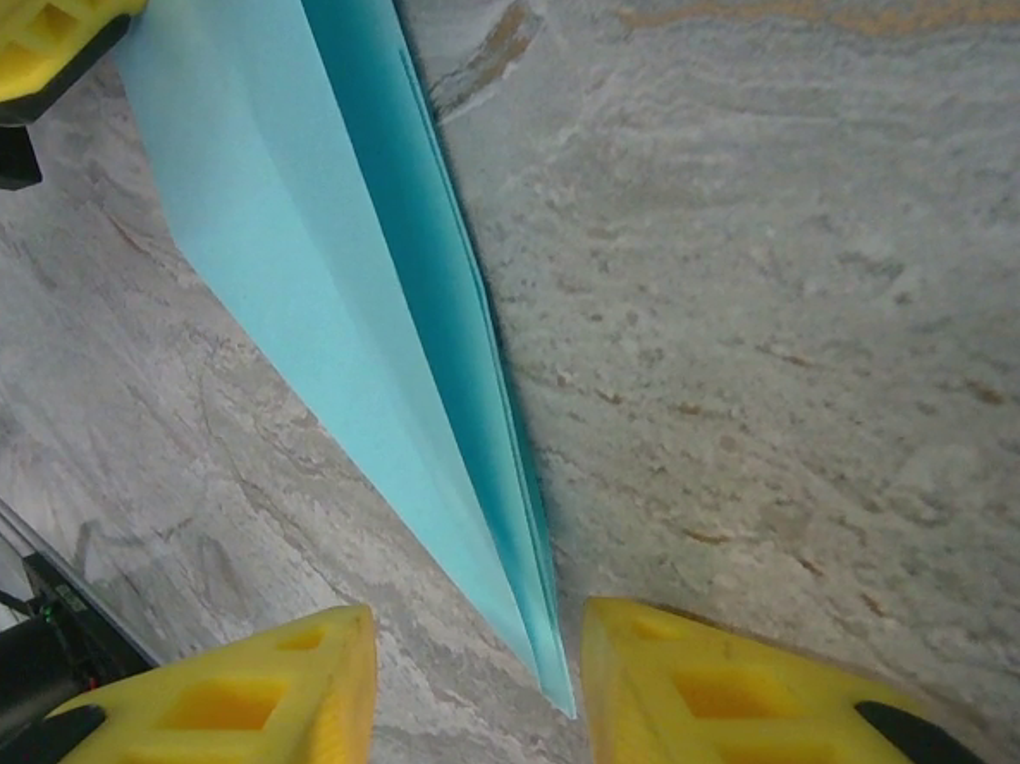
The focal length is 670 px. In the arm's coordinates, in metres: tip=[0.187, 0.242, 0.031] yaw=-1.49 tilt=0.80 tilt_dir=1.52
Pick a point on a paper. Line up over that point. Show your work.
Paper: at (300, 171)
Going straight down, the gripper lands at: (539, 591)
Error right in the picture ≈ -0.056 m
Error up in the picture ≈ 0.060 m
Picture right, in the arm's axes = (cos(yaw), sin(yaw)) = (cos(-1.49), sin(-1.49)) = (0.081, -0.997)
Picture up, in the arm's axes = (-sin(yaw), cos(yaw)) = (0.997, 0.081)
Move = error right * picture right + error up * picture up = -0.056 * (0.081, -0.997) + 0.060 * (0.997, 0.081) = (0.055, 0.061) m
New position = tip + move = (0.187, 0.242) + (0.055, 0.061) = (0.242, 0.303) m
Length of the move = sqrt(0.055^2 + 0.061^2) = 0.082 m
Lined up before moving (within 0.02 m)? 0.082 >= 0.02, so no
